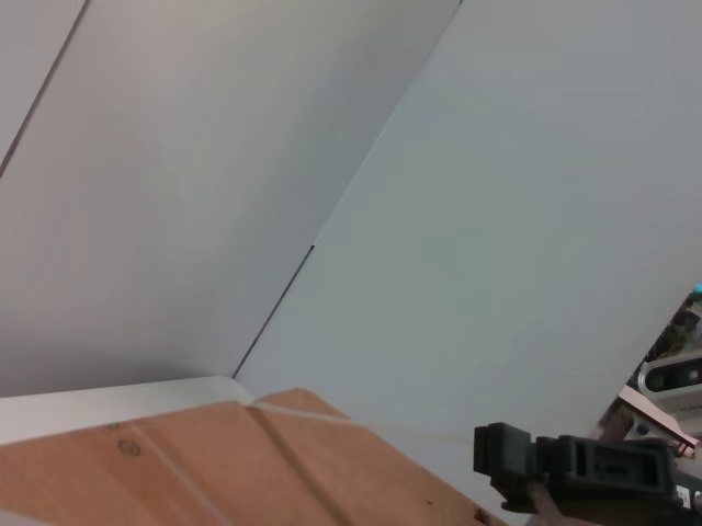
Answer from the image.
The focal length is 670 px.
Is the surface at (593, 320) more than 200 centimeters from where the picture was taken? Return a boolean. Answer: false
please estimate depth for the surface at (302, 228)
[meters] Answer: Maybe 0.848 meters.
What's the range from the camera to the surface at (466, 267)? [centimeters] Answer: 78.0 centimeters, roughly.
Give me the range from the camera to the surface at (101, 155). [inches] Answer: Roughly 24.0 inches.
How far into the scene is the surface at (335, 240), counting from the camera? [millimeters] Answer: It's roughly 865 millimeters from the lens.
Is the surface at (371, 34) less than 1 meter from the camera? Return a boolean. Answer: true
